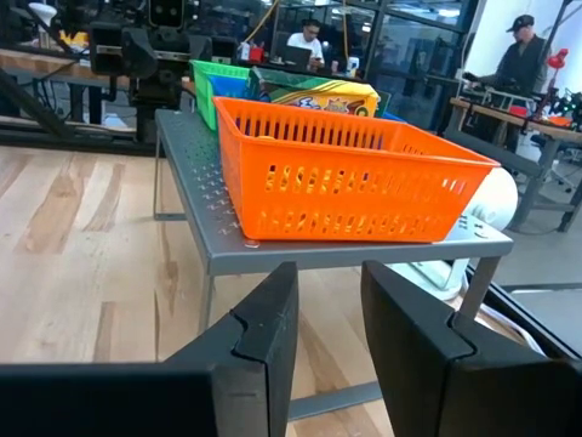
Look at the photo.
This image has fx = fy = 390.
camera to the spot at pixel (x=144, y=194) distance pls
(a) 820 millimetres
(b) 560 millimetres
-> (b)
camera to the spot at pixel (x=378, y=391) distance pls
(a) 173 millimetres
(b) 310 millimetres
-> (b)
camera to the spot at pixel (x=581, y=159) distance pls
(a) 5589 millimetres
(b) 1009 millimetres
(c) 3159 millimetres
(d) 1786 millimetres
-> (c)
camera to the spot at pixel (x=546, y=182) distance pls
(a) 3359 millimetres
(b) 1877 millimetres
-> (a)
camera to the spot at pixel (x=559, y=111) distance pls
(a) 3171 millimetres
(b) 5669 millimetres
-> (a)
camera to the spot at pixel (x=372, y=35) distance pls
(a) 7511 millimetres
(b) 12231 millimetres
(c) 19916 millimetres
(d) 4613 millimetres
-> (d)
